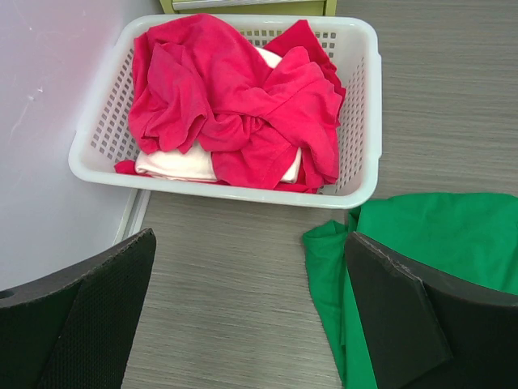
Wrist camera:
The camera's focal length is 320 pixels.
the white slatted basket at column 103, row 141 left/right of gripper = left
the white slatted basket ahead of fingertips along the gripper's axis = 23.5 cm
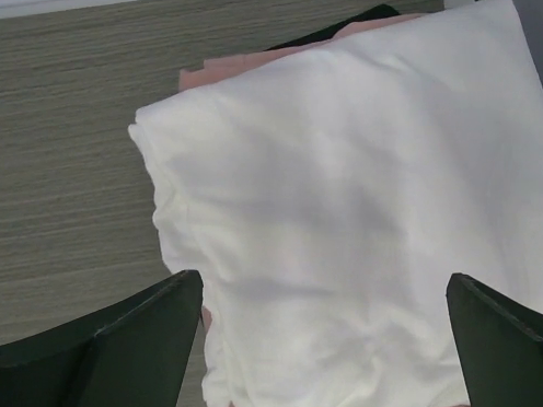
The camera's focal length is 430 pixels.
the white cloth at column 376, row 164 left/right of gripper = right
the white cloth ahead of fingertips along the gripper's axis = 9.3 cm
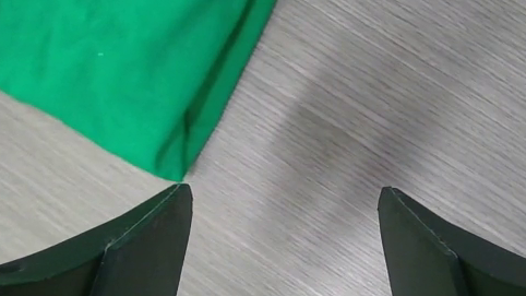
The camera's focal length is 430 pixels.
the green cloth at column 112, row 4 left/right of gripper = left
the green cloth ahead of fingertips along the gripper's axis = 10.4 cm
